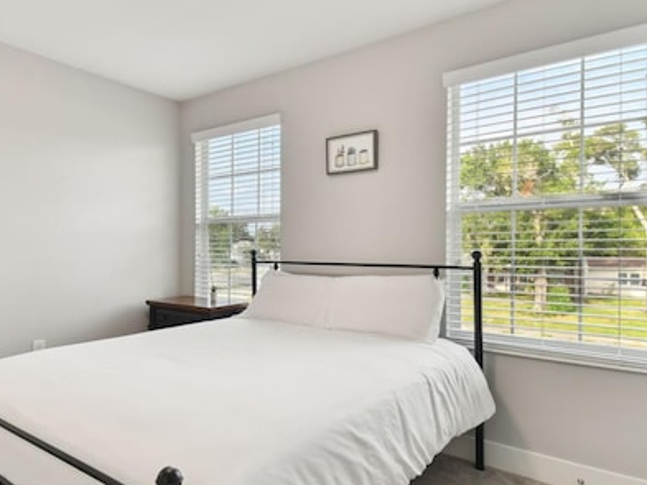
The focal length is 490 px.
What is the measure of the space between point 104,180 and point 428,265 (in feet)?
7.81

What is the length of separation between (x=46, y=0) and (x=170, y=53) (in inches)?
33.7

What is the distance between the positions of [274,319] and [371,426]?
4.95 ft

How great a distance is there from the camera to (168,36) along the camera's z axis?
2909 millimetres

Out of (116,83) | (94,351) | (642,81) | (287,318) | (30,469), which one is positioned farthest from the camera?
(116,83)

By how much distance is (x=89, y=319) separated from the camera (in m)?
3.36

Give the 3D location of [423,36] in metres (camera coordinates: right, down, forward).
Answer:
(0.56, -1.20, 3.06)

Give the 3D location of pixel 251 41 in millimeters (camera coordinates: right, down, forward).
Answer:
(-466, -1246, 3072)

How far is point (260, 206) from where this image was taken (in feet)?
12.3

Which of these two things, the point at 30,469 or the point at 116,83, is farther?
the point at 116,83

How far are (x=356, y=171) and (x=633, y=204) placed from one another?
1.44m

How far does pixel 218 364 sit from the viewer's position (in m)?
1.93

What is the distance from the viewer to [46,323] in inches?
121

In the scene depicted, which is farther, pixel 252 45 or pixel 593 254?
pixel 252 45

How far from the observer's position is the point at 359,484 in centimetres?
145

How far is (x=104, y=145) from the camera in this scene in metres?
3.50

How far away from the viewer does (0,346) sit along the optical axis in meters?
2.80

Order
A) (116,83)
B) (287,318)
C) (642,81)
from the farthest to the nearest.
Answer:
(116,83) → (287,318) → (642,81)

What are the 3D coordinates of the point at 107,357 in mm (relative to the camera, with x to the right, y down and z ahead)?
(-901, 482, 1915)

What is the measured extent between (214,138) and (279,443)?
319 centimetres

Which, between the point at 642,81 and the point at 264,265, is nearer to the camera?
the point at 642,81

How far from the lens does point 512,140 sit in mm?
2815

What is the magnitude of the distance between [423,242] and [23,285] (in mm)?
2549
